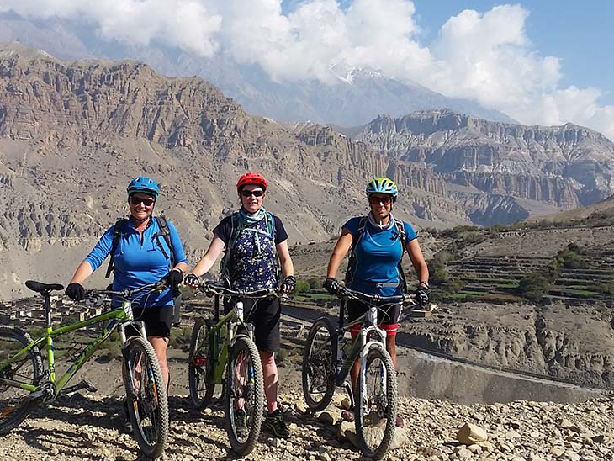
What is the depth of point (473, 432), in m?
6.895
